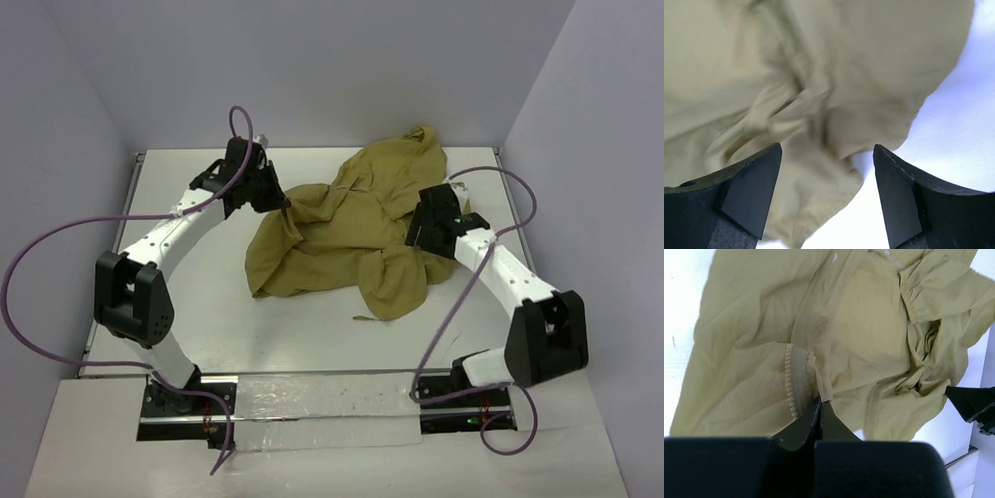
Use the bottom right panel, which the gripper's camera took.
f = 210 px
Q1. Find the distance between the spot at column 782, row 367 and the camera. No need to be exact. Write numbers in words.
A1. twenty-five centimetres

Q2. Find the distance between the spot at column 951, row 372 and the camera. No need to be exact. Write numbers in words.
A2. forty-four centimetres

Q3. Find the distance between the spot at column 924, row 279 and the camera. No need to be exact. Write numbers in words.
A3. thirty-seven centimetres

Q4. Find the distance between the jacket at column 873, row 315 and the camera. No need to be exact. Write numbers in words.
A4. thirty-six centimetres

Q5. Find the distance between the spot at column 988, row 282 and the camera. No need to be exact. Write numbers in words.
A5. thirty-nine centimetres

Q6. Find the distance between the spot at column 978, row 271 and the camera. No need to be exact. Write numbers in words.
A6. forty-eight centimetres

